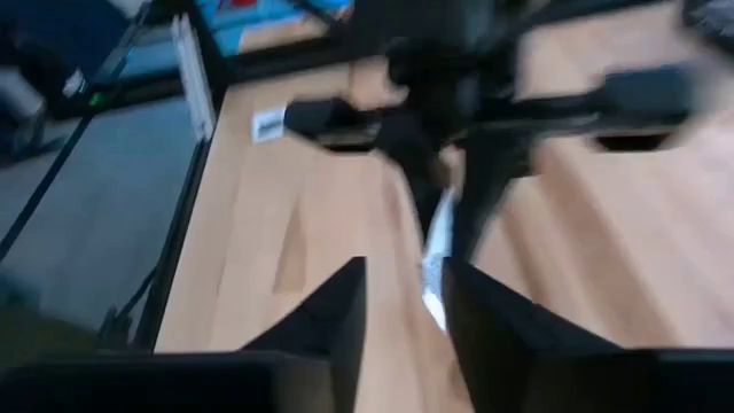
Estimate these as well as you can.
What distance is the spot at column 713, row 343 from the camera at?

The spot at column 713, row 343 sits about 0.250 m away.

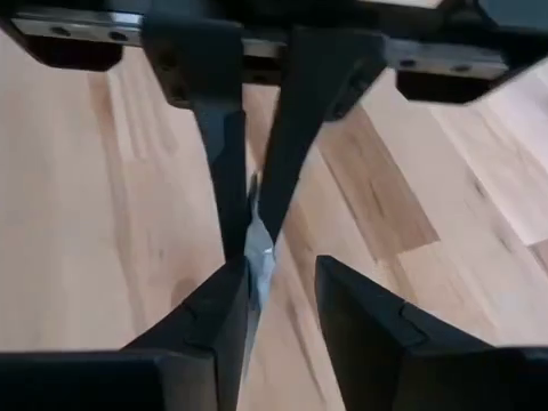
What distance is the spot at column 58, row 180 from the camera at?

The spot at column 58, row 180 sits about 0.239 m away.

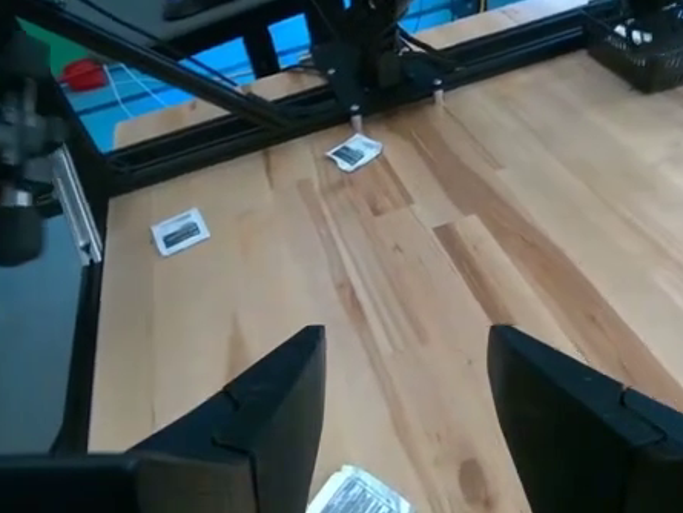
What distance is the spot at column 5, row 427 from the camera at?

The spot at column 5, row 427 sits about 0.395 m away.

